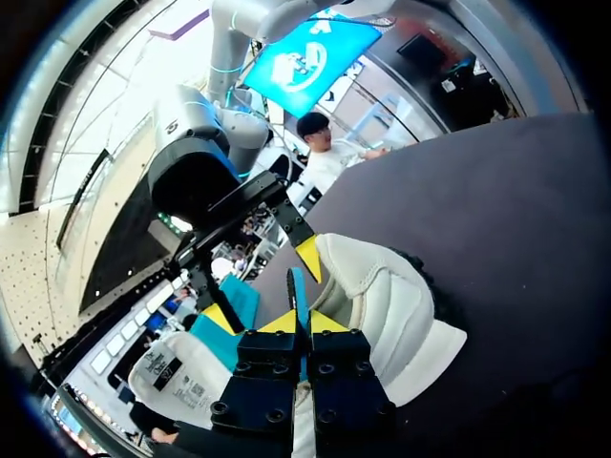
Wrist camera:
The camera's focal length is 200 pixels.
Camera distance of the spot at (x=242, y=161)? In metres, please. Digits only.
0.32
Quick one: depth of the spot at (x=451, y=227)? In metres, please. Digits only.
0.18
Of the two, the spot at (x=314, y=152) and the spot at (x=132, y=197), which is closest to the camera?
spot at (x=314, y=152)
I need the depth offset of the spot at (x=431, y=127) relative to the spot at (x=187, y=370), please. In metres, please. Digits only.
1.29
Estimate depth: the spot at (x=305, y=92). In metres, please. Digits only.
1.29
The spot at (x=431, y=127) to the spot at (x=132, y=197), how far? In metres, please. Digits only.
6.81
how far away is the spot at (x=242, y=161) from the spot at (x=305, y=92)
In metres, please. Digits only.
1.38
